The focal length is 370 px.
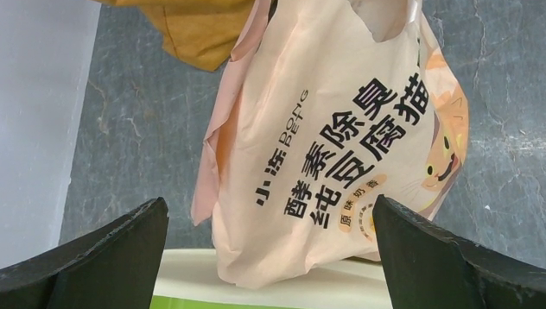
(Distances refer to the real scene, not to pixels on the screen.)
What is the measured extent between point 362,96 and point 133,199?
1.350 feet

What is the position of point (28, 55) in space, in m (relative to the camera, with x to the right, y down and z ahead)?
(-0.353, -0.143, 0.539)

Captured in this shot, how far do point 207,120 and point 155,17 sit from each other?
14.7cm

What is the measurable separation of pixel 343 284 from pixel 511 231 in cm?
17.6

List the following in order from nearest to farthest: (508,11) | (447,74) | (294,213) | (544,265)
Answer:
1. (294,213)
2. (447,74)
3. (544,265)
4. (508,11)

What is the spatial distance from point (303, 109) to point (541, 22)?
31.1 cm

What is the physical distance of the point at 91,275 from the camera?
86mm

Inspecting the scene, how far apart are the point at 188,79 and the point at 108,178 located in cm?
19.2

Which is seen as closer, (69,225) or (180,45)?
(180,45)

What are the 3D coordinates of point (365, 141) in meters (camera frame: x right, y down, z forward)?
(0.060, -0.008, 0.241)

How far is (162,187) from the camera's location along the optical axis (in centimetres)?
51.4

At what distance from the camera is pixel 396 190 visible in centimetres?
27.2

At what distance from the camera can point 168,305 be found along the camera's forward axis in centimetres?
45.8

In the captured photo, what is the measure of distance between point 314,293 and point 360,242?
64 millimetres

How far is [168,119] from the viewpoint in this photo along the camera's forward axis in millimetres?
528

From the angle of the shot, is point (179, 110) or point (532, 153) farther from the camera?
point (179, 110)

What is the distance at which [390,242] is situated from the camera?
0.420 feet

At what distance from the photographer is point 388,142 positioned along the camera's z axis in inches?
9.73

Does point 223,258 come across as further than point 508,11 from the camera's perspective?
No

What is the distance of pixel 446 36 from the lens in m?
0.399

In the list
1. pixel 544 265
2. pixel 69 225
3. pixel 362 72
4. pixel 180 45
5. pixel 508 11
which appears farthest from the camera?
pixel 69 225

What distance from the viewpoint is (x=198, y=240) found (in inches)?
18.84

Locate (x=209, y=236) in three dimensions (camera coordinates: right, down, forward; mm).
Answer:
(-81, 105, 473)
